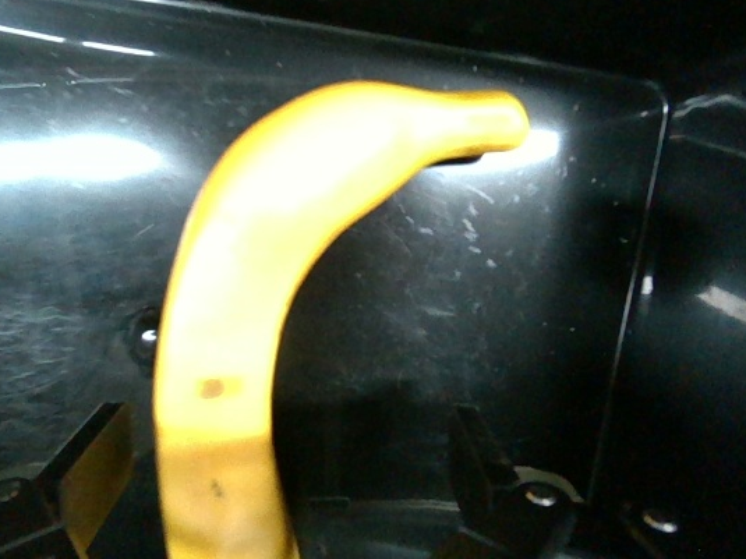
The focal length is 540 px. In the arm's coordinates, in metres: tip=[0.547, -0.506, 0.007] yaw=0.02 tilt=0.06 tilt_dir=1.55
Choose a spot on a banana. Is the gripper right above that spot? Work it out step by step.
Banana: pixel (339, 148)
Where the gripper would land: (289, 434)
Error right in the picture ≈ 0.016 m
Error up in the picture ≈ 0.083 m
Picture right, in the arm's axes = (cos(yaw), sin(yaw)) = (cos(0.02), sin(0.02)) = (1.000, 0.020)
Picture up, in the arm's axes = (-sin(yaw), cos(yaw)) = (-0.020, 1.000)
Move = error right × picture right + error up × picture up = 0.016 × (1.000, 0.020) + 0.083 × (-0.020, 1.000) = (0.014, 0.083) m
Target = tip + move = (0.547, -0.506) + (0.014, 0.083) = (0.561, -0.423) m
Distance to move = √(0.014² + 0.083²) = 0.084 m
Lined up (within 0.02 m)? 0.084 ≥ 0.02, so no
